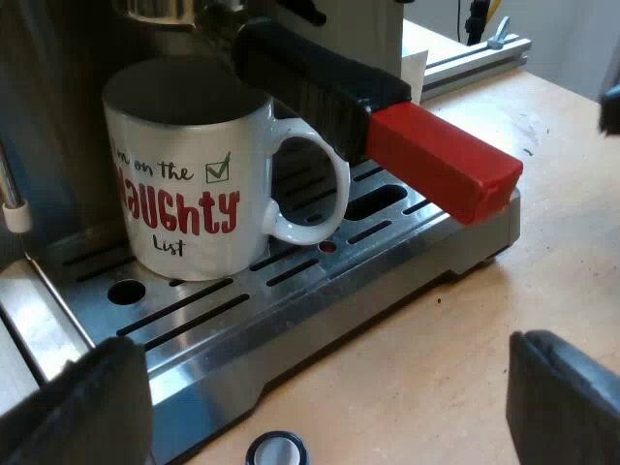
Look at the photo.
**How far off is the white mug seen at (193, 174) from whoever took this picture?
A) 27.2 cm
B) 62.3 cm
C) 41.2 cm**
A)

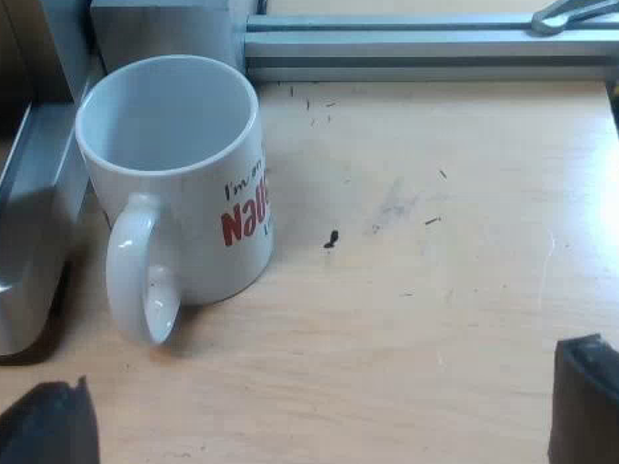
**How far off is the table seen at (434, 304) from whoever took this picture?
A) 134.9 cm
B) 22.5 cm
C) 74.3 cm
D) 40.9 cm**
D)

